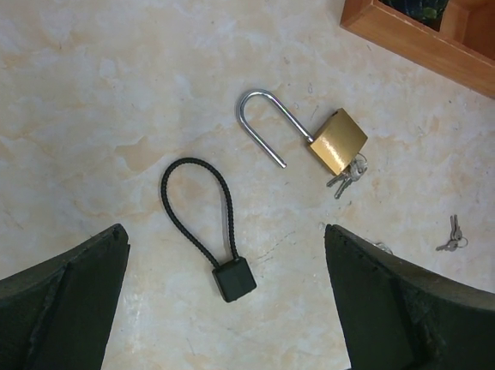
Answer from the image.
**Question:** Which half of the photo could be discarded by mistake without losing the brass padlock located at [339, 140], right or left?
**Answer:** Left

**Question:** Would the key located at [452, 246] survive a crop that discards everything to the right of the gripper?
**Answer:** No

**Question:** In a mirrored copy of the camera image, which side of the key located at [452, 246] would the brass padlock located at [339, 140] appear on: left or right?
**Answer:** Right

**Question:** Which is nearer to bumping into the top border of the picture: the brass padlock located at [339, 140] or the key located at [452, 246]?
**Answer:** The brass padlock

